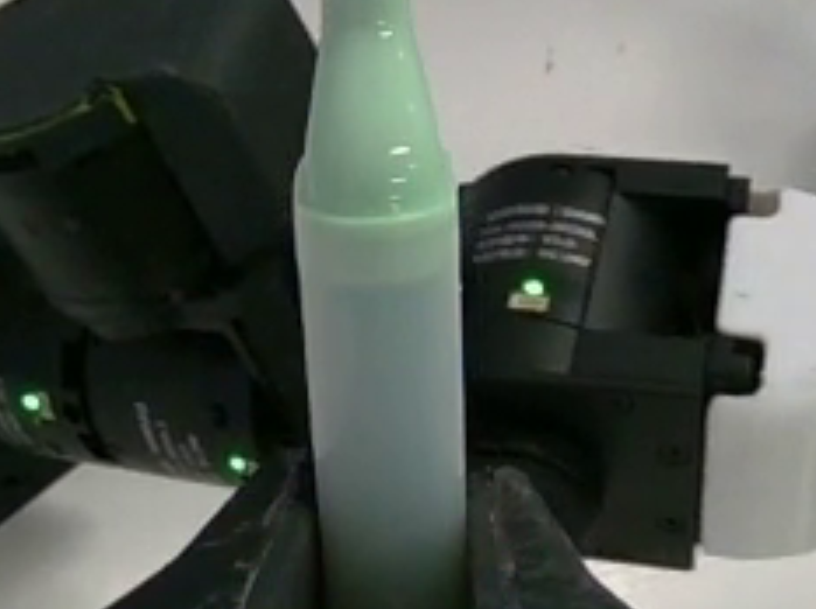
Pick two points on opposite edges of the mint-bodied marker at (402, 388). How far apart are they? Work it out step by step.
Physical size ≈ 1.4 cm
Edges: (311, 392), (461, 387)
Apparent size = √((461 - 311)² + (392 - 387)²) = 150 px
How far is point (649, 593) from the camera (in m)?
0.483
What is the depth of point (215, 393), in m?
0.292
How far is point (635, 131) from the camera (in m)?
0.627
